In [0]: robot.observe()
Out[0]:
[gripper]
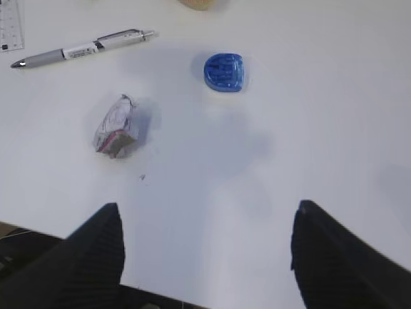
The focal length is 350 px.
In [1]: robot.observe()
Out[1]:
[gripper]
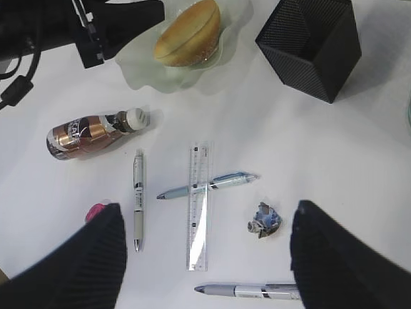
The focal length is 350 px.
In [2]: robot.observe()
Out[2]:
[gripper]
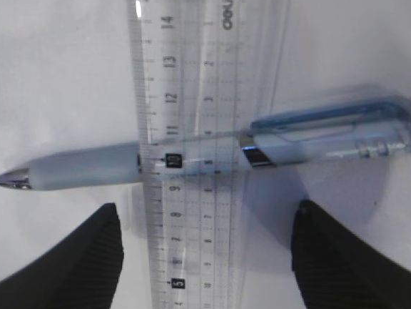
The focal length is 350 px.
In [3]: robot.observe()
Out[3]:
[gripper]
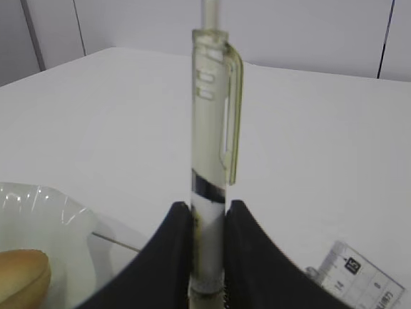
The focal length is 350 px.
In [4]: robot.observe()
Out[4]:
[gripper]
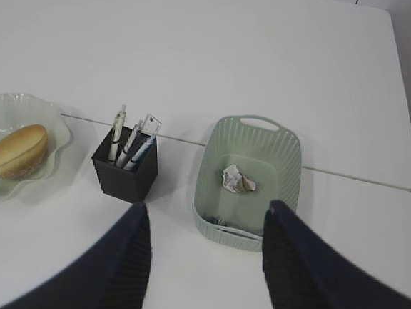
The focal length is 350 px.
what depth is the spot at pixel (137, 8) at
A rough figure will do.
Roughly 90 centimeters

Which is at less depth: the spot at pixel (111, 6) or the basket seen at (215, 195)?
The basket seen at (215, 195)

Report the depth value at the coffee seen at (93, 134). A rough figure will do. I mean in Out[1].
Roughly 55 centimeters

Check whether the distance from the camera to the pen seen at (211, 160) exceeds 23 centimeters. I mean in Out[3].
Nope

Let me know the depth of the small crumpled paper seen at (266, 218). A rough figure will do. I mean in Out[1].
Roughly 41 centimeters

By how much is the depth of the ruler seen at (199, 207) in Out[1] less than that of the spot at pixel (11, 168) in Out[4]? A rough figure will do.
10 centimeters

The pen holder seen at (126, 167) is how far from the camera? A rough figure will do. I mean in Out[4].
Roughly 55 centimeters

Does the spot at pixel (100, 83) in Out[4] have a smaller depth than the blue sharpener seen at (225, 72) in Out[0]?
Nope

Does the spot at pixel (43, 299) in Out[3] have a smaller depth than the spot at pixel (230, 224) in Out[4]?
Yep

